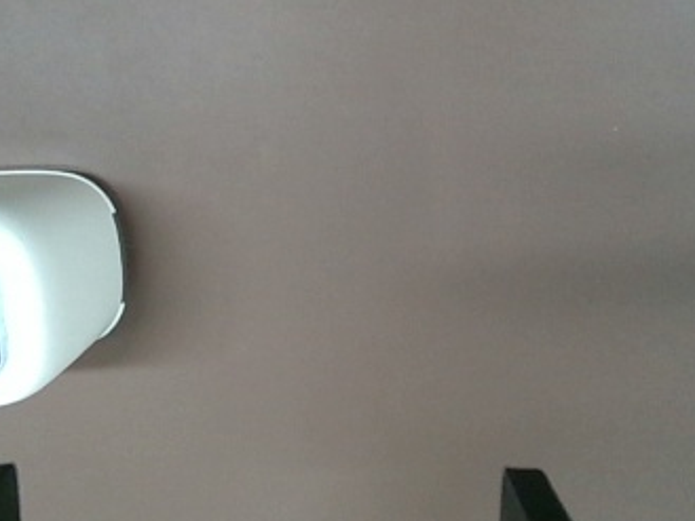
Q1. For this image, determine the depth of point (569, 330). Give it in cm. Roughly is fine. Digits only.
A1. 63

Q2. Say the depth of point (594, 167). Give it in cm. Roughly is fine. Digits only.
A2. 60

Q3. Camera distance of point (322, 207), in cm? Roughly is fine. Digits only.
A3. 61

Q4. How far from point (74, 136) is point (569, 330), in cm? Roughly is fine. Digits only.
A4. 40

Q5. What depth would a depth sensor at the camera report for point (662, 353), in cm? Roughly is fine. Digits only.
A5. 63

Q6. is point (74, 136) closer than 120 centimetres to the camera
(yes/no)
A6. yes

